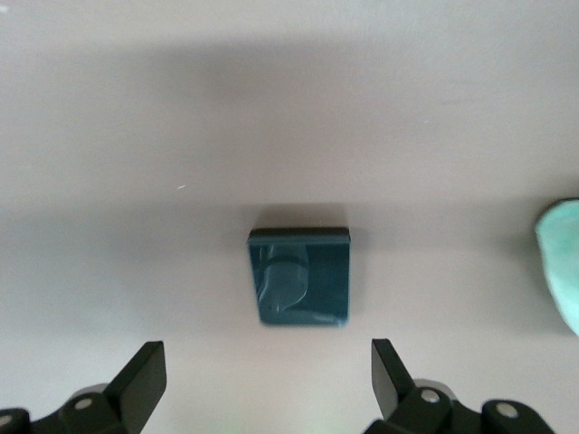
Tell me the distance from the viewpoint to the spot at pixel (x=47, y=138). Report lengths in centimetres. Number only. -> 23.3
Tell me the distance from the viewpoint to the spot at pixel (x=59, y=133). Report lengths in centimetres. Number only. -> 23.0
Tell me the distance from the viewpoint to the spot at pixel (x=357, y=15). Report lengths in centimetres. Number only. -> 18.5
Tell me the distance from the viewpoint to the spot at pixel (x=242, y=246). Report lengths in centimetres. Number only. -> 26.4
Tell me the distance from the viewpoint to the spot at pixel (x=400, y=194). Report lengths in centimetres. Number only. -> 23.3
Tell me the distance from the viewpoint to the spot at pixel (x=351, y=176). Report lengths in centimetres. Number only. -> 23.0
